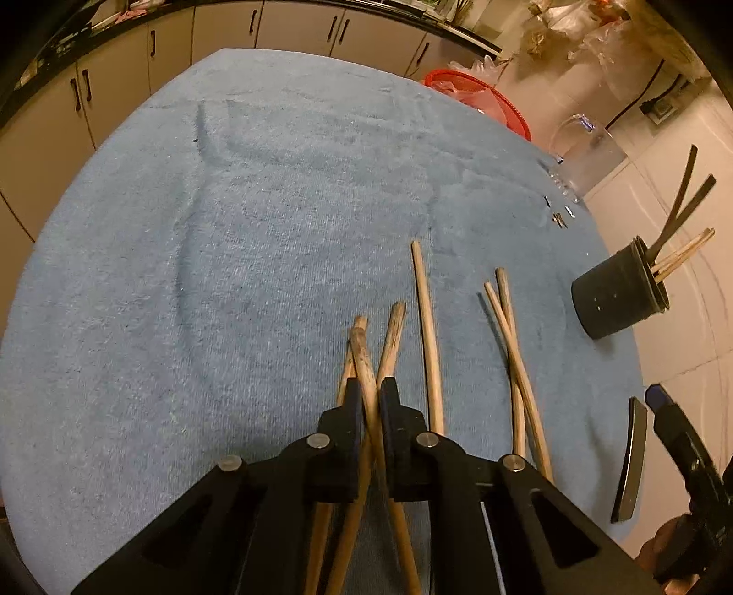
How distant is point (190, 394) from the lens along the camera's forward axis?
107mm

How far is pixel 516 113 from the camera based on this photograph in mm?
583

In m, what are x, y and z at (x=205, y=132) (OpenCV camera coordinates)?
(-0.131, -0.148, 0.166)

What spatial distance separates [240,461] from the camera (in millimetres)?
66

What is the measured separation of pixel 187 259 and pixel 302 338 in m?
0.078

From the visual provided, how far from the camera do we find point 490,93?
45.1cm

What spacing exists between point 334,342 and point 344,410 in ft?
0.161

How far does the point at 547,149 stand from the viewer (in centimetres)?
59.4

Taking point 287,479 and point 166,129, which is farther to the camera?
point 166,129

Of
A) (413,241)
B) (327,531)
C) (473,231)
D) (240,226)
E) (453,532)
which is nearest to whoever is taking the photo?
(453,532)

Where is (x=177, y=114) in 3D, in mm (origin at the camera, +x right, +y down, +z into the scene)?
(-174, -184, 165)

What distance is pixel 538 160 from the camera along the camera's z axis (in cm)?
37.3

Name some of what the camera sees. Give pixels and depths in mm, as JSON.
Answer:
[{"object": "wooden chopstick", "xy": [364, 366], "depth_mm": 132}]

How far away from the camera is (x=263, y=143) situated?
0.178 m

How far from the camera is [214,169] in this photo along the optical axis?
15.6 cm

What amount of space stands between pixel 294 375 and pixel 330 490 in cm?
6.9

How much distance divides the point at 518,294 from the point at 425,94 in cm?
33.6

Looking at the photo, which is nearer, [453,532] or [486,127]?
[453,532]
